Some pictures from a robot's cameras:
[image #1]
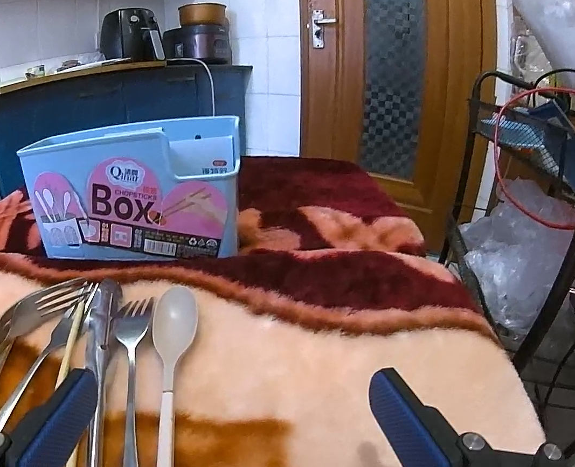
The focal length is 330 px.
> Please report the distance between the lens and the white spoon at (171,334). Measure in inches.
The white spoon at (171,334) is at a depth of 6.8 in.
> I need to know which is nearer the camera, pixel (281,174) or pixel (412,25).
Of pixel (281,174) and pixel (412,25), the shallower in depth is pixel (281,174).
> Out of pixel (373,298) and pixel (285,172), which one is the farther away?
Seen from the camera, of pixel (373,298) and pixel (285,172) the further one is pixel (285,172).
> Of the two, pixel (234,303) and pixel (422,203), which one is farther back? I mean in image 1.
Of pixel (234,303) and pixel (422,203), the more distant from the viewpoint is pixel (422,203).
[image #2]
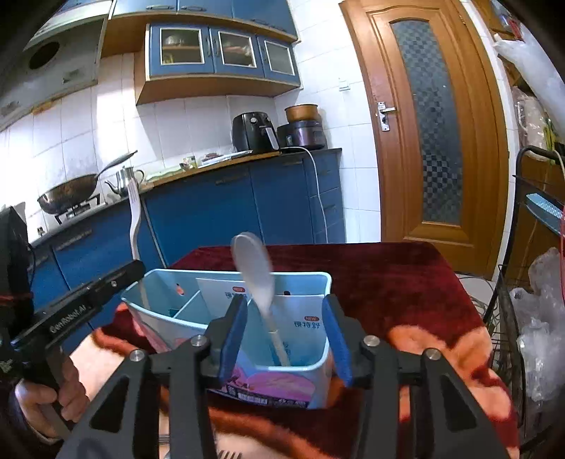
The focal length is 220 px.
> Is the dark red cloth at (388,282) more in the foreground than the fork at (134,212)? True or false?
false
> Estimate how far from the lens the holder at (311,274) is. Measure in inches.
The camera's distance to the holder at (311,274) comes out to 6.2 in.
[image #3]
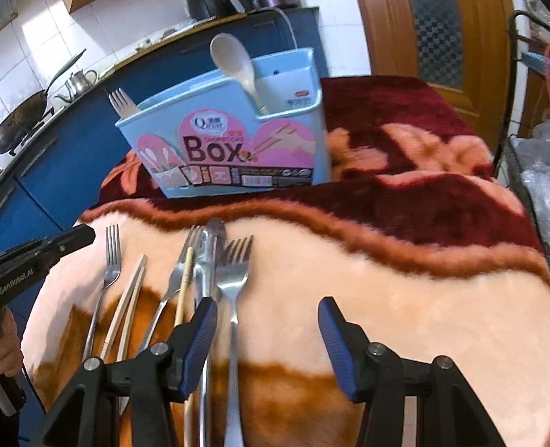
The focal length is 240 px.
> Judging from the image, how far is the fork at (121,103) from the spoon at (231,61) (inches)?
Between the fork at (121,103) and the spoon at (231,61), the distance is 5.0 in.
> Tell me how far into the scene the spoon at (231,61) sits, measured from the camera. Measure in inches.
The distance from the camera to the spoon at (231,61) is 6.8 in.
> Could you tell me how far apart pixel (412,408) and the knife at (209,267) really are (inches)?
In the real scene, pixel (412,408) and the knife at (209,267) are separated by 6.1 in, point to point.
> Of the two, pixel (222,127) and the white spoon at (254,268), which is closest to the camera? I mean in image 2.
In the depth comparison of pixel (222,127) and the white spoon at (254,268), the closer one is the white spoon at (254,268).
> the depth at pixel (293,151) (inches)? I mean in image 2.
Pixel (293,151) is at a depth of 46.3 in.
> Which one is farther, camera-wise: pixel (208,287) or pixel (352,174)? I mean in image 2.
Checking pixel (208,287) against pixel (352,174), the farther from the camera turns out to be pixel (352,174).
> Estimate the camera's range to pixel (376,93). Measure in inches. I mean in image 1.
The distance from the camera to pixel (376,93) is 50.8 in.
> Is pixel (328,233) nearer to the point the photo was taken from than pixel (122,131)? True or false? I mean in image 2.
false
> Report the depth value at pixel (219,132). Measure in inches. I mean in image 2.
The range from the camera to pixel (219,132) is 49.1 in.
